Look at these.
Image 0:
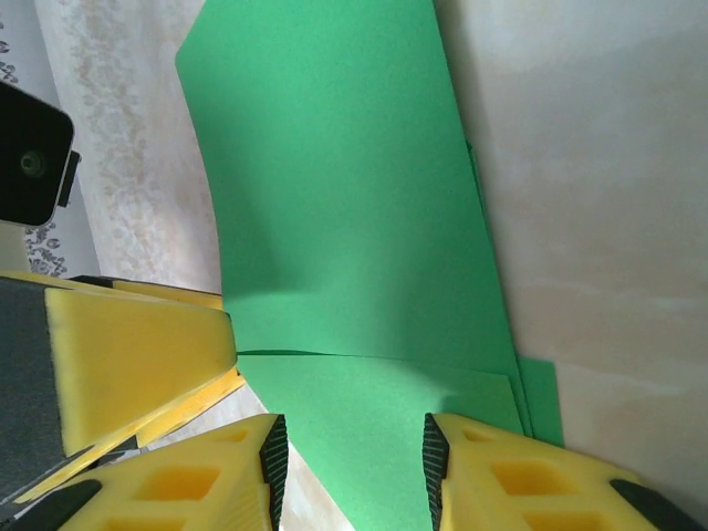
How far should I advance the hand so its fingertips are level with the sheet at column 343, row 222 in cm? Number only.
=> 2.7
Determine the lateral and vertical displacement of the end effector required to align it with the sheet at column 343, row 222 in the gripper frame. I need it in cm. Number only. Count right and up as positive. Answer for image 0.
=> -0.3, +3.8
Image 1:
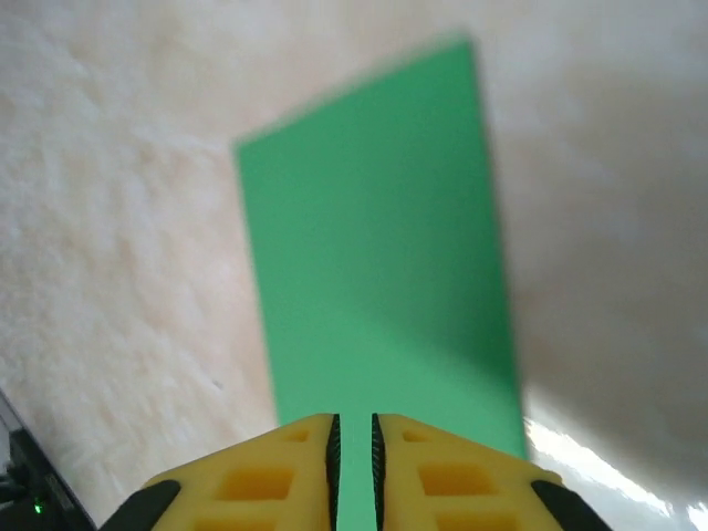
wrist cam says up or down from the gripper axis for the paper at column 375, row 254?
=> up
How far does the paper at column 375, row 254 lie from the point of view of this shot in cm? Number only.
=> 12.9
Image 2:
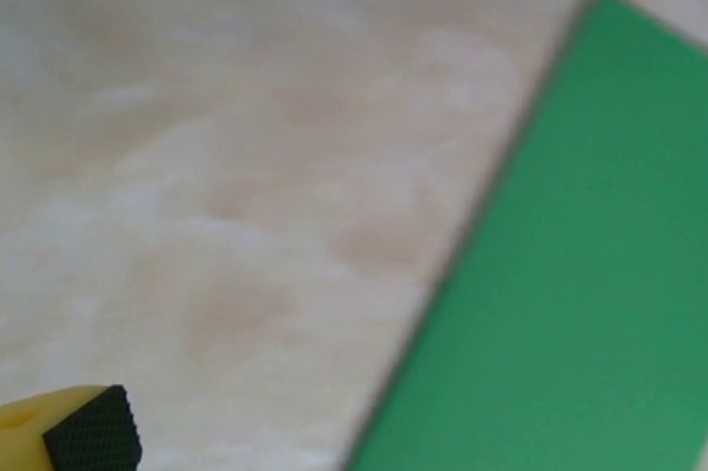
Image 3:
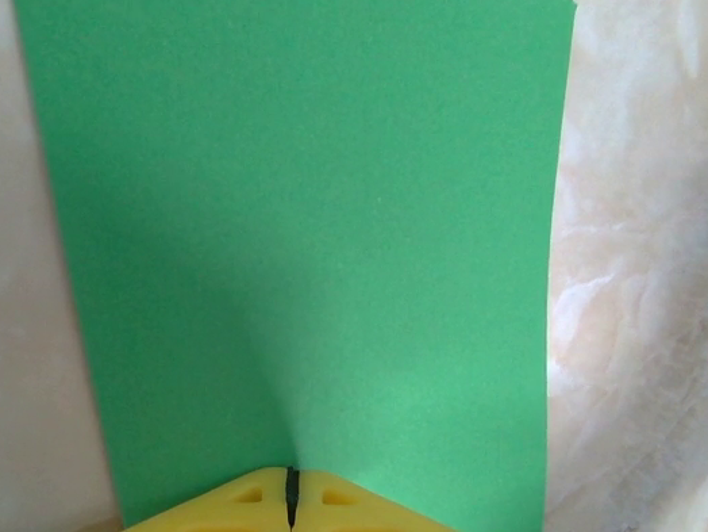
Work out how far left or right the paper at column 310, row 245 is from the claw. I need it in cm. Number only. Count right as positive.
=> +0.3
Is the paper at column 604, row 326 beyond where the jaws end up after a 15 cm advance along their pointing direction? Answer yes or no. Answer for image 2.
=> no
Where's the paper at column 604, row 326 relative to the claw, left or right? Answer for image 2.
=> right
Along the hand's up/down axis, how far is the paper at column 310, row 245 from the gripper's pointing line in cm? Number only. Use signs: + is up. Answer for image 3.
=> +4.4
